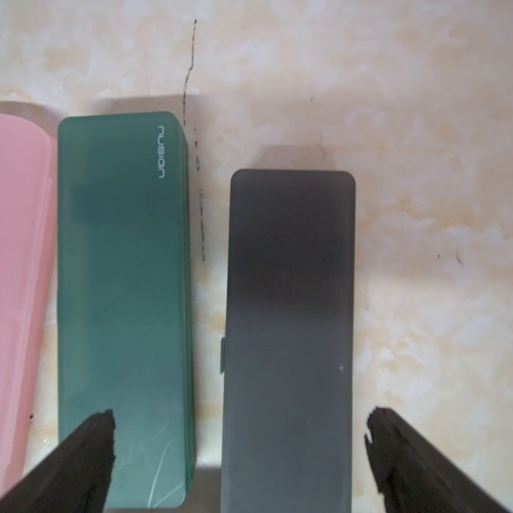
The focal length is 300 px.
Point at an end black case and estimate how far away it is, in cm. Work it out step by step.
Position in the image: (289, 298)
Opposite edges: (221, 353), (352, 355)
Size in the image = sqrt((352 - 221)**2 + (355 - 353)**2) = 131 px
Actual size ~ 7.0 cm
Depth = focal length * actual size / size in the image = 300 * 7.0 / 131 = 16.0 cm
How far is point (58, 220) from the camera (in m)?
0.171
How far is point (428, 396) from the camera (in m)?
0.180
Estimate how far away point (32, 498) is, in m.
0.064
